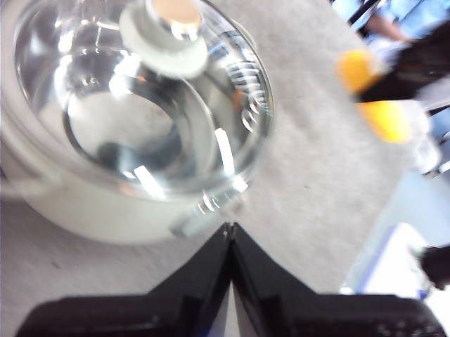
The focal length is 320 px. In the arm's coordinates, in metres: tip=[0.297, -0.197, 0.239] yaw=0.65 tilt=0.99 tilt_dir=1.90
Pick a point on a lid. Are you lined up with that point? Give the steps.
Lid: at (145, 94)
Spot straight below the gripper: (128, 311)
Offset right in the picture: about -0.026 m (measured parallel to the ground, though from here the point appears right of the landing spot)
Offset up in the picture: about 0.223 m
Picture right, in the arm's axes = (cos(yaw), sin(yaw)) = (cos(0.65), sin(0.65)) = (0.796, 0.605)
Picture up, in the arm's axes = (-sin(yaw), cos(yaw)) = (-0.605, 0.796)
Move = offset right * picture right + offset up * picture up = -0.026 * (0.796, 0.605) + 0.223 * (-0.605, 0.796) = (-0.156, 0.162) m
Goal = tip + move = (0.297, -0.197) + (-0.156, 0.162) = (0.141, -0.035) m
Distance to move = sqrt((-0.156)^2 + 0.162^2) = 0.225 m
Lined up (within 0.02 m)? 0.225 >= 0.02, so no
